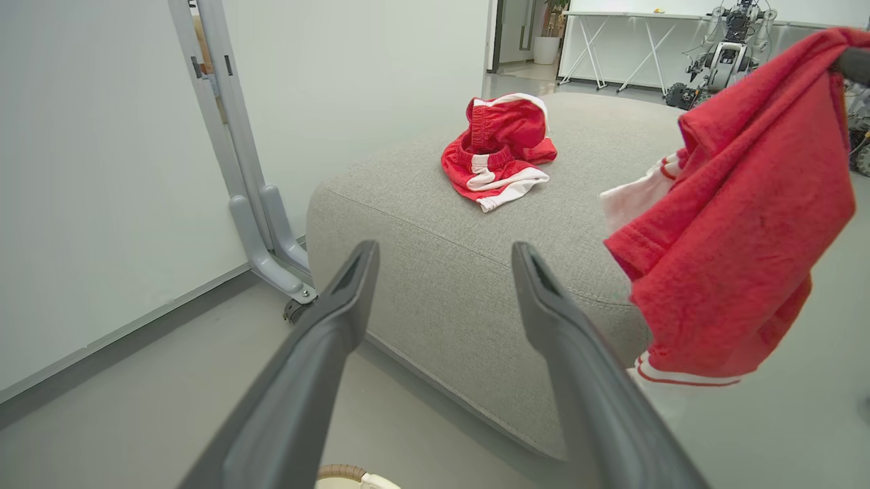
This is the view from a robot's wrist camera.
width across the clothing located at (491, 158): 0.144 m
